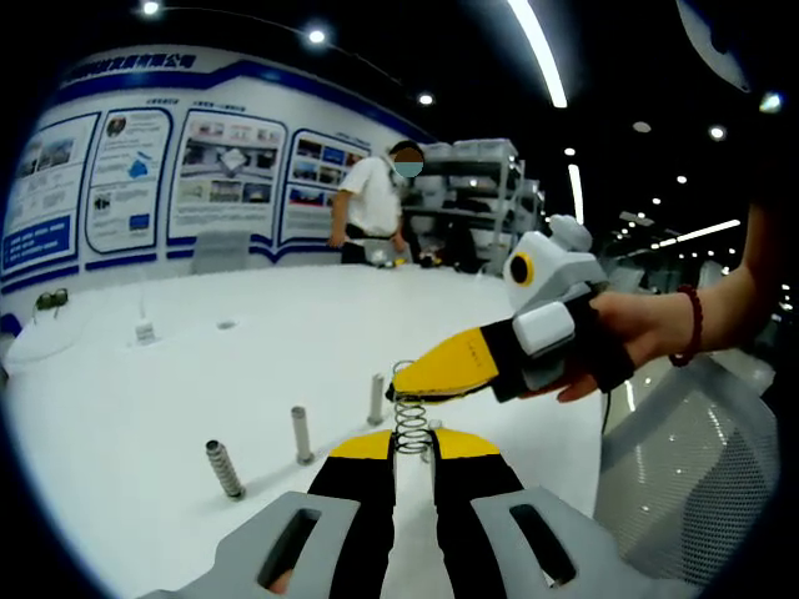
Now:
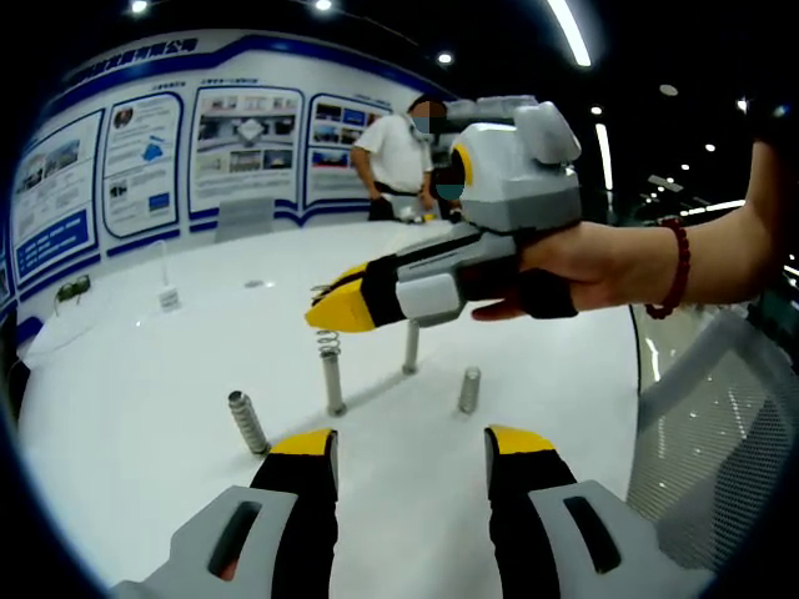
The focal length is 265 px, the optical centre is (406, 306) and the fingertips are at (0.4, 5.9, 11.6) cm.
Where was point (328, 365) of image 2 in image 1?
[297, 419]
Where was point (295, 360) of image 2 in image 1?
[266, 410]
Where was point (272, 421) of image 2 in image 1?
[245, 469]
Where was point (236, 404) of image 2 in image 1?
[213, 453]
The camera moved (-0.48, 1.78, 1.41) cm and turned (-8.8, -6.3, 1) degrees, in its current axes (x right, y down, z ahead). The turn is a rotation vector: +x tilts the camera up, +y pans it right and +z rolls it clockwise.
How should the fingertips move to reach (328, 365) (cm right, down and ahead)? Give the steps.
In image 1: (297, 419)
Lens distortion: too large to triangulate
Depth ~ 18.1 cm
Right of the camera ~ -5.5 cm
Down from the camera ~ 4.2 cm
From the fingertips = (right, down, depth) - fingertips = (-5.5, 4.2, 18.1) - (0.4, 5.9, 11.6) = (-5.9, -1.7, 6.5) cm
Between the fingers? no
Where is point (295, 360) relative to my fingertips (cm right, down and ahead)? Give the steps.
In image 1: (266, 410)
Lens distortion: too large to triangulate
Depth ~ 26.3 cm
Right of the camera ~ -11.9 cm
Down from the camera ~ 5.8 cm
From the fingertips = (right, down, depth) - fingertips = (-11.9, 5.8, 26.3) - (0.4, 5.9, 11.6) = (-12.3, -0.1, 14.7) cm
Between the fingers? no
